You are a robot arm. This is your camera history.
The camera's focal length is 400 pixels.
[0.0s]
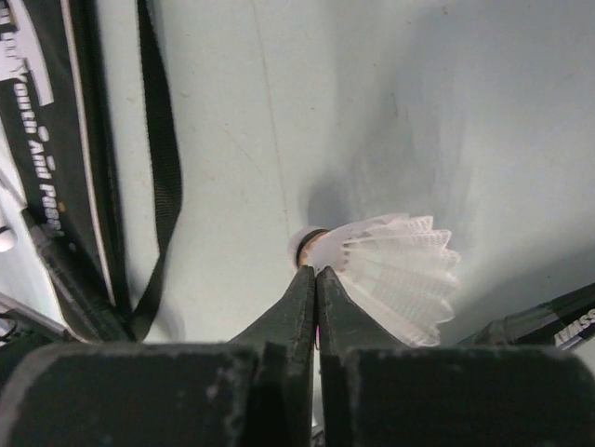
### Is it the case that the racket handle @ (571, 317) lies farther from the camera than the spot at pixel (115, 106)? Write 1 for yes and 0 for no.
0

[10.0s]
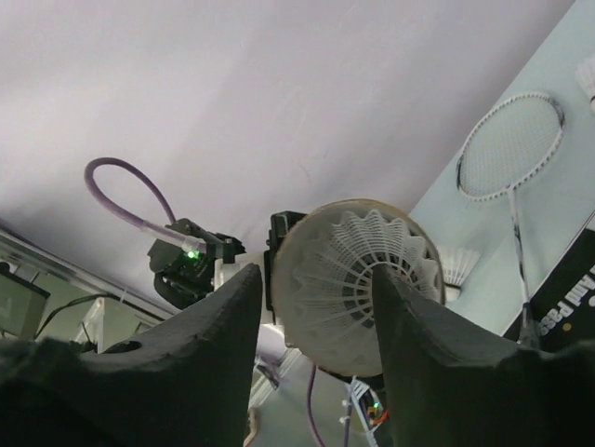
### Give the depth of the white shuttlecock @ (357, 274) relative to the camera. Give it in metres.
about 0.170 m

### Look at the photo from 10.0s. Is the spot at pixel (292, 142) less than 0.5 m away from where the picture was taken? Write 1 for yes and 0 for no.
0

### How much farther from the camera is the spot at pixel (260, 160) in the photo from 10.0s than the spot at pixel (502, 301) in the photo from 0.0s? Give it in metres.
0.621 m

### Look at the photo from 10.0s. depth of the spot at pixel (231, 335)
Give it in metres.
about 0.099 m

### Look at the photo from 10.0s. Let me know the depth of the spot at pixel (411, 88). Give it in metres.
about 0.779 m

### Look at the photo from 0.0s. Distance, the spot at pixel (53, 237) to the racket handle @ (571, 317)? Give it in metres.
about 0.385 m

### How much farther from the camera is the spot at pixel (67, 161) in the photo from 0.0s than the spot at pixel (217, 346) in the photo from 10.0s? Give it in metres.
0.240 m

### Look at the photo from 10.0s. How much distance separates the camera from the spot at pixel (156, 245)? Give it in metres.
about 0.372 m

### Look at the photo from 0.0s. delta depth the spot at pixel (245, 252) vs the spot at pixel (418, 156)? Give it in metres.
about 0.083 m

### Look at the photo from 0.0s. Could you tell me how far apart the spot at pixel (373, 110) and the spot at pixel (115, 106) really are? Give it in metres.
about 0.195 m

